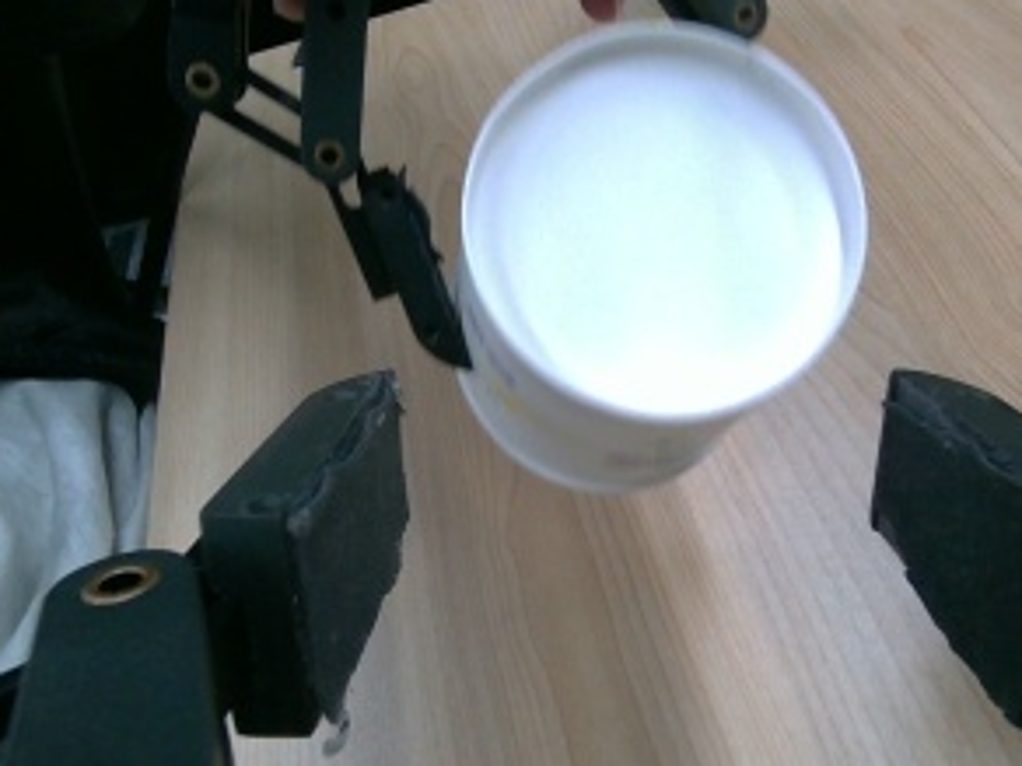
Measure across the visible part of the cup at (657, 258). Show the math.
Physical size ≈ 5.6 cm
Endpoints: (463, 258), (862, 258)
Apparent size = 862 - 463 = 399 px
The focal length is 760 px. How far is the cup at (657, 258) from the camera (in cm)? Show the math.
Depth = focal length · physical size / apparent size = 760 · 5.6 / 399 = 10.7 cm
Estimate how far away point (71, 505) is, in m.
0.240
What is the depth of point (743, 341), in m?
0.106
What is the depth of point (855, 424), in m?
0.232
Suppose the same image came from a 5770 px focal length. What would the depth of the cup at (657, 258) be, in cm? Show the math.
Depth = focal length · physical size / apparent size = 5770 · 5.6 / 399 = 81.0 cm
